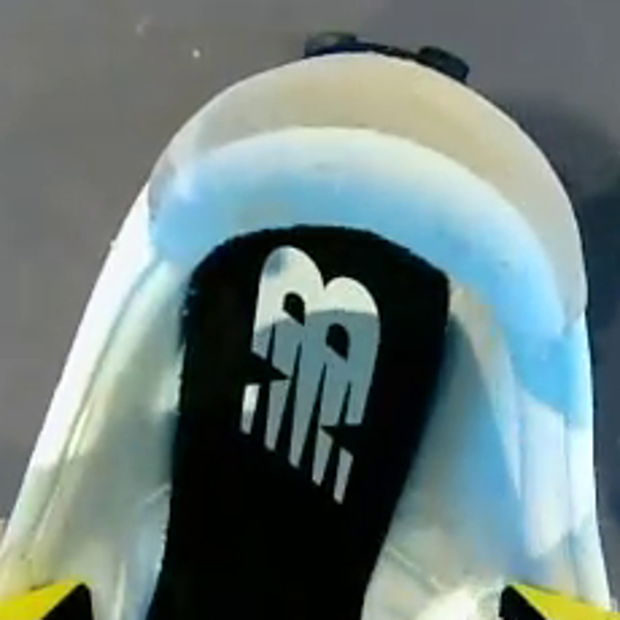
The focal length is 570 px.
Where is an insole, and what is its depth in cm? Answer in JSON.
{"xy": [316, 322], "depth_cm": 12.4}
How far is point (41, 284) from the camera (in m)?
0.17
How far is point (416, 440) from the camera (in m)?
0.13
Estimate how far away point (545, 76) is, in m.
0.14
